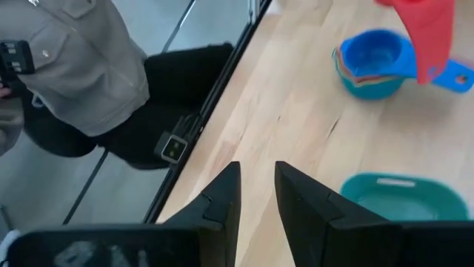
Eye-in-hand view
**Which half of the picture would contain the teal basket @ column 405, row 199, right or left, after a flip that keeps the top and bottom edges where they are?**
Left

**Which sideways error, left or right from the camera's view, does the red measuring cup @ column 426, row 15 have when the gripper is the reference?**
Right

